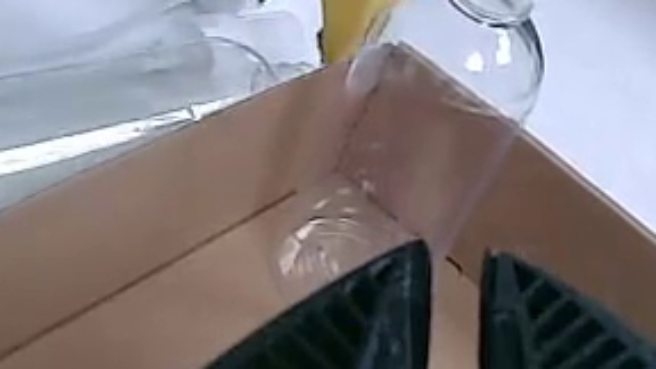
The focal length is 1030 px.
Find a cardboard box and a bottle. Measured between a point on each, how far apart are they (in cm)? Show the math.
Cardboard box: pixel (30, 333), depth ≈ 22.5 cm
Bottle: pixel (445, 74), depth ≈ 21.3 cm
Offset in the image plane ≈ 10.6 cm
Depth offset = 22.5 − 21.3 = 1.2 cm
Total distance = √(offset in the image plane² + depth offset²) = √(10.6² + 1.2²) = 10.7 cm
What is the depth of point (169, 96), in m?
0.326
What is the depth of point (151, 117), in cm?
31.6
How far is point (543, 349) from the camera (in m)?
0.108
